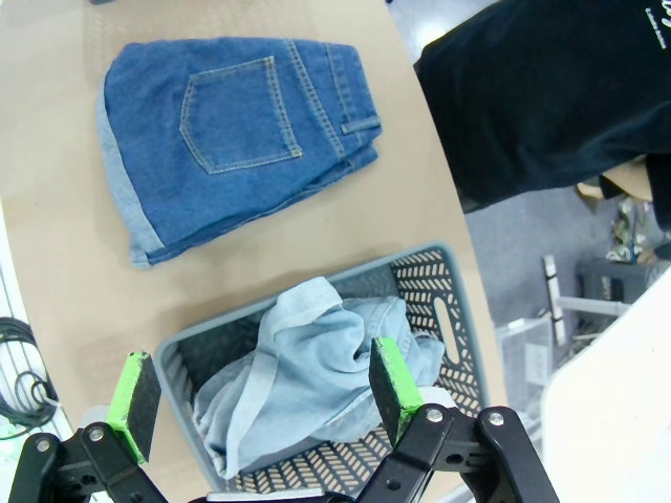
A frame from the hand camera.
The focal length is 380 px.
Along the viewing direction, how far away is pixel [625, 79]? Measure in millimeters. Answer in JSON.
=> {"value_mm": 307}
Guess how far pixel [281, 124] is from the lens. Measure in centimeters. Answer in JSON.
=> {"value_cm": 42.2}
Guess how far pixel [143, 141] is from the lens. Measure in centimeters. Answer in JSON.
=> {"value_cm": 34.9}
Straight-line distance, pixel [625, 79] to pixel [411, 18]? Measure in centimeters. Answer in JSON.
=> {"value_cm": 146.4}
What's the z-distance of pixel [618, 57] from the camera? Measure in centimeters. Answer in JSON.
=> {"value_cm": 30.1}
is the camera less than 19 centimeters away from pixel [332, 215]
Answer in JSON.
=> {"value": false}
